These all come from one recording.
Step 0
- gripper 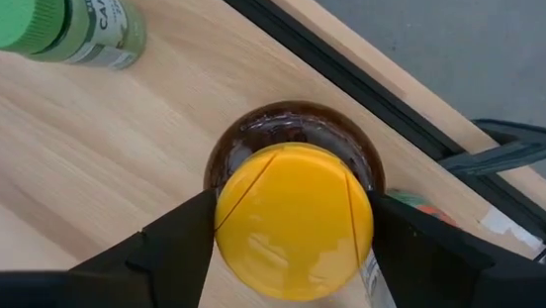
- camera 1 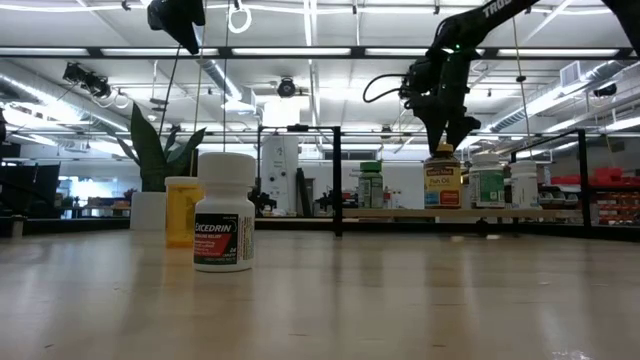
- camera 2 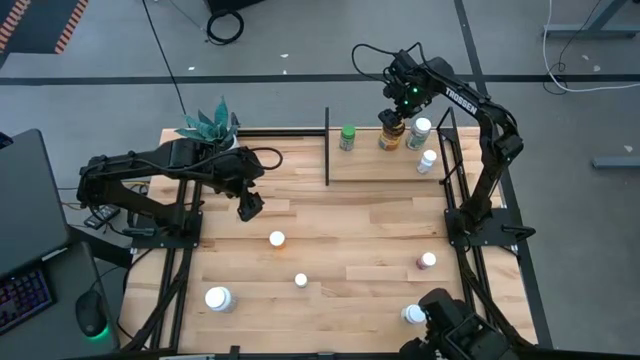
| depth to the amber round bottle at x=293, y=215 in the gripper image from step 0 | 0.088 m. |
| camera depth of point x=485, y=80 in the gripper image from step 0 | 1.029 m. |
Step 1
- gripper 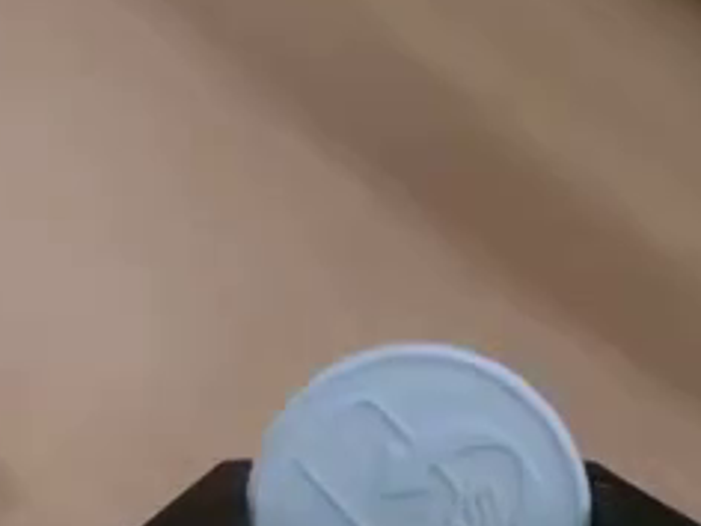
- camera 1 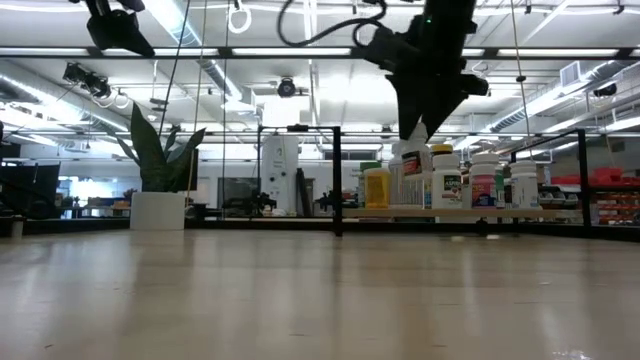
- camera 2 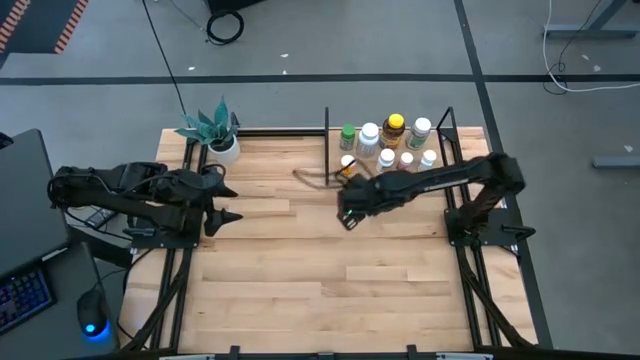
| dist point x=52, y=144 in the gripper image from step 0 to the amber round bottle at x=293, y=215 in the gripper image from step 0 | 0.233 m. |
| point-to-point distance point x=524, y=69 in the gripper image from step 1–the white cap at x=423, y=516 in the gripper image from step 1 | 0.175 m. |
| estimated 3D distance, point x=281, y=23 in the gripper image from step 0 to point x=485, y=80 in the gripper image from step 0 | 1.049 m. |
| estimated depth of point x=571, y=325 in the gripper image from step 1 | 0.238 m. |
